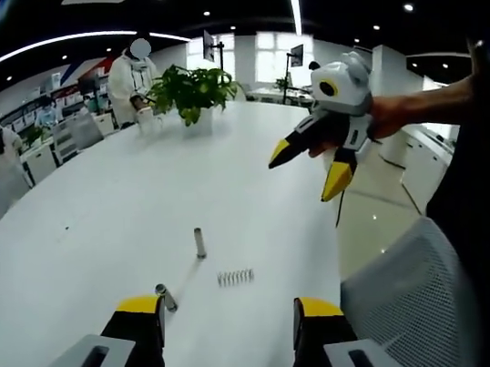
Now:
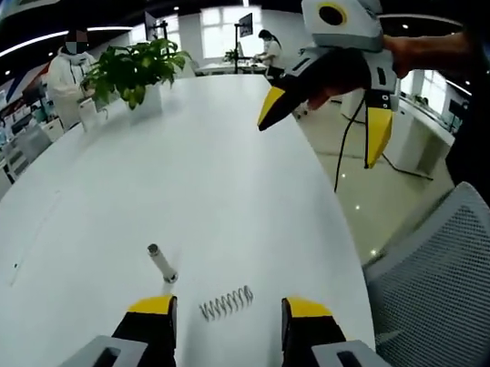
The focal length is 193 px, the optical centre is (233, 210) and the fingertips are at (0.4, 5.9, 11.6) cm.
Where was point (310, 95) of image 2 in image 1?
[310, 146]
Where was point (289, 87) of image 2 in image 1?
[293, 141]
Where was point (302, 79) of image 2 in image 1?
[304, 136]
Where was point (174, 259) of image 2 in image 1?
[207, 243]
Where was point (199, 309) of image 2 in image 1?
[216, 276]
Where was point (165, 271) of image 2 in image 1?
[199, 250]
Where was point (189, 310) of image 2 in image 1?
[210, 277]
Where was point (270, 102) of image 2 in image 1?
[279, 150]
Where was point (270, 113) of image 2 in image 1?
[277, 157]
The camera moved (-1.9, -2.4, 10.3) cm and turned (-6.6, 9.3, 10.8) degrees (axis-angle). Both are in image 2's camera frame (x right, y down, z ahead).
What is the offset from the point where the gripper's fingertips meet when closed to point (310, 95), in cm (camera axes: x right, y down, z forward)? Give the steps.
Same point in image 1: (310, 146)
Lens distortion: too large to triangulate
Estimated depth ~ 17.4 cm
Right of the camera ~ 8.5 cm
Down from the camera ~ -12.8 cm
Offset = (right, down, depth) - fingertips = (8.5, -12.8, 17.4) - (0.4, 5.9, 11.6) = (8.1, -18.7, 5.8) cm
Between the fingers? no
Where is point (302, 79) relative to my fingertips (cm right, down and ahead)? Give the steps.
Same point in image 1: (304, 136)
Lens distortion: too large to triangulate
Estimated depth ~ 15.2 cm
Right of the camera ~ 7.0 cm
Down from the camera ~ -13.1 cm
Offset = (right, down, depth) - fingertips = (7.0, -13.1, 15.2) - (0.4, 5.9, 11.6) = (6.6, -19.0, 3.6) cm
Between the fingers? no
